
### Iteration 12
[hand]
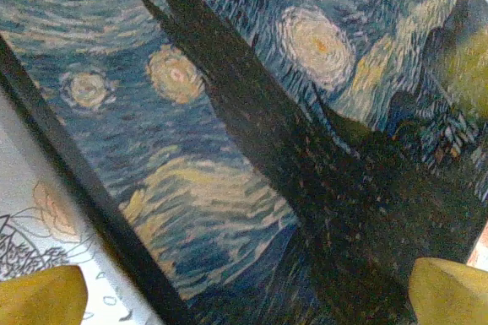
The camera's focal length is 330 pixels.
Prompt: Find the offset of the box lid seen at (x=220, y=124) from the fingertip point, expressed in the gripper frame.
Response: left by 0.3 inches, up by 1.7 inches and forward by 0.4 inches


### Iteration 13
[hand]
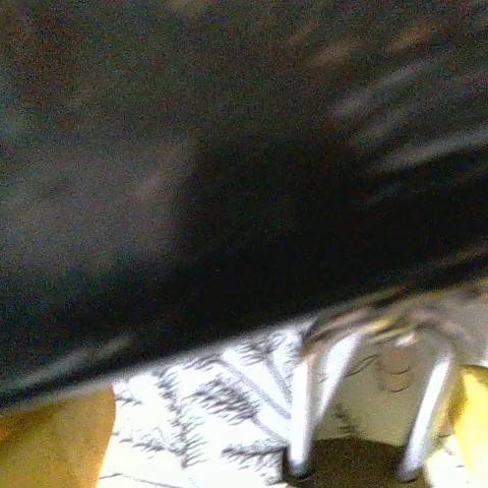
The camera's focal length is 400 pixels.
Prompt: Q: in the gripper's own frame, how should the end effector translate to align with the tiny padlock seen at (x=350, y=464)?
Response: right by 0.7 inches and down by 0.7 inches

